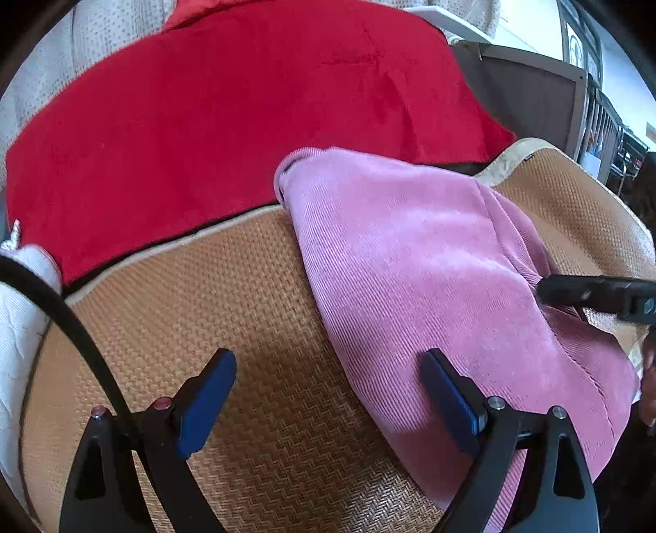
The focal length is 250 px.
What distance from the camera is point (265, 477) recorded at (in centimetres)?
13.9

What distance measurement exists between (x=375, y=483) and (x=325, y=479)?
3.6 cm

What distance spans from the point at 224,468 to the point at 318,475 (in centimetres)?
7.5

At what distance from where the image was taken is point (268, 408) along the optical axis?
17.9 centimetres

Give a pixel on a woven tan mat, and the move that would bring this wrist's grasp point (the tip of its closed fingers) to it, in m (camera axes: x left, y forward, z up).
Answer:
(246, 328), offset (0.079, 0.103, -0.013)

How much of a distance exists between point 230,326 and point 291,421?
11.5 cm

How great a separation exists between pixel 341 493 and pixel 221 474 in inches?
3.69

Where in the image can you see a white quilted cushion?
[25, 312]

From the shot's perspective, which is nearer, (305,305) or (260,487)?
(260,487)

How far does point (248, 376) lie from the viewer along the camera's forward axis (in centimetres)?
20.0

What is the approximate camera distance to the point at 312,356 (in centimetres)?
21.1

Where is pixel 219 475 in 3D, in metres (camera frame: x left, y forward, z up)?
(0.084, 0.137, -0.153)

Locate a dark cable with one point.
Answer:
[78, 328]

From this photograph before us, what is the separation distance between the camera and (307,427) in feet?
0.552

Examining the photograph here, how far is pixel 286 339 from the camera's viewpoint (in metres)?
0.224

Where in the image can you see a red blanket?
(230, 115)

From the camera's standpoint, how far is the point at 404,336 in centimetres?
12.6

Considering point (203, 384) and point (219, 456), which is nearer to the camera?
point (203, 384)

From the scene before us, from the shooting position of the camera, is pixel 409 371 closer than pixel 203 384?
No

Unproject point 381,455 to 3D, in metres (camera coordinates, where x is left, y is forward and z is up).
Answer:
(-0.041, 0.148, -0.129)

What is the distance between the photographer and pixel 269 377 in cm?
19.9

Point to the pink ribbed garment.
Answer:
(431,263)
